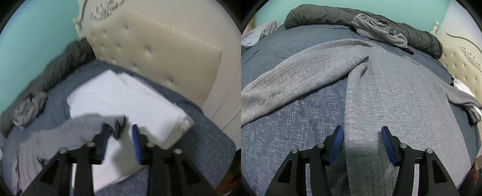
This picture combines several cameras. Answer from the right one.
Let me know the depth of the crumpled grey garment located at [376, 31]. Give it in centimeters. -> 42.1 cm
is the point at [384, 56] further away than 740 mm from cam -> No
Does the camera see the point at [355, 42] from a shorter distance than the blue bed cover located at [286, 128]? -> No
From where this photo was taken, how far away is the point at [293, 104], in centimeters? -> 13.1 cm
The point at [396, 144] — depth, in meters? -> 0.079 m
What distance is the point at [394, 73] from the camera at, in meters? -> 0.255 m
